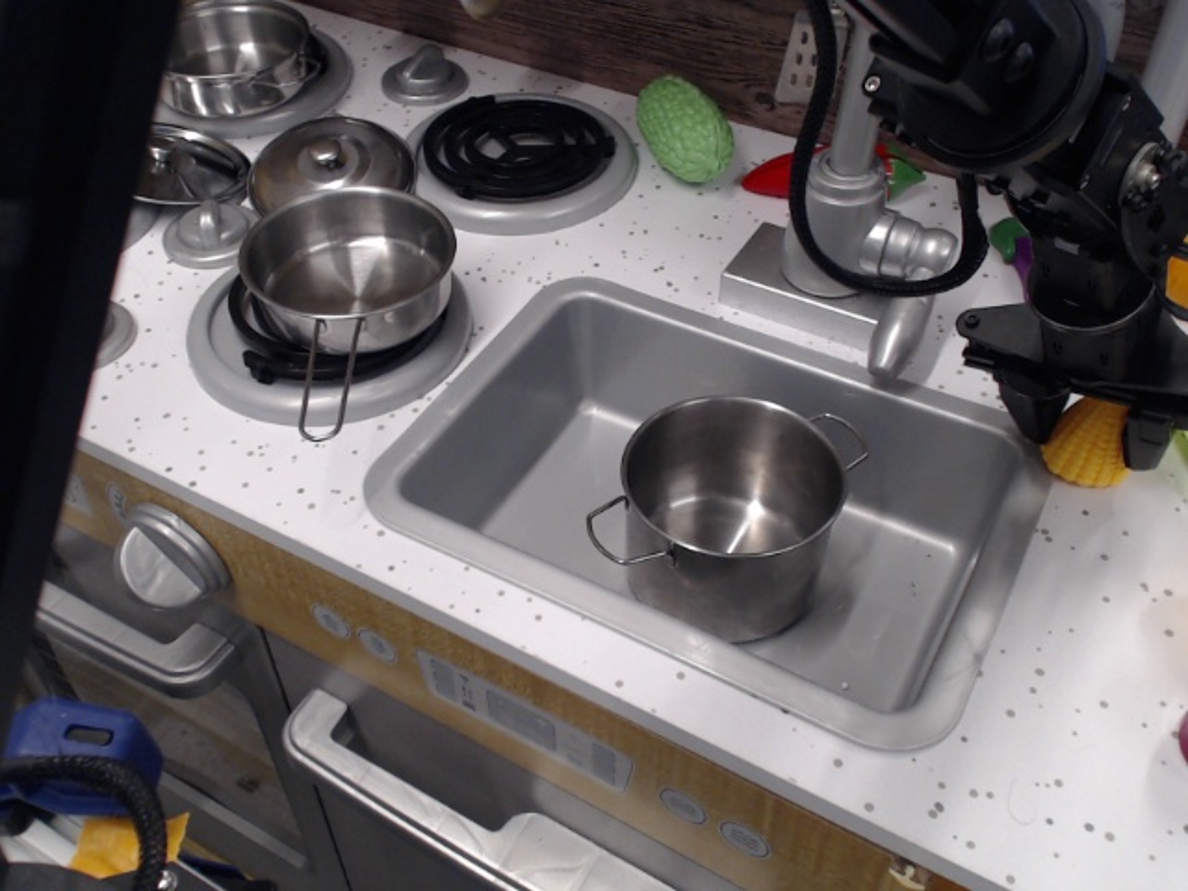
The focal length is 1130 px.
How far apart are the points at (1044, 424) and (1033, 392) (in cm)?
3.8
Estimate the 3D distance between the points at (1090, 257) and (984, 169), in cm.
9.7
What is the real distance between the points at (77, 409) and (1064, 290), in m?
0.327
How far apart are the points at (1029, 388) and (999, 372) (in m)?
0.013
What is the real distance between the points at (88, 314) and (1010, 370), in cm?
38.0
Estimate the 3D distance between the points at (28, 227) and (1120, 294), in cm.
33.8
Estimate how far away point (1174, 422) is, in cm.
42.0
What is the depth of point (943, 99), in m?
0.264
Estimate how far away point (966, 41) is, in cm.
23.9
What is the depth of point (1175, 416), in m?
0.420
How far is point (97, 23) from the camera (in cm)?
12.2
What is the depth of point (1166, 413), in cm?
41.4
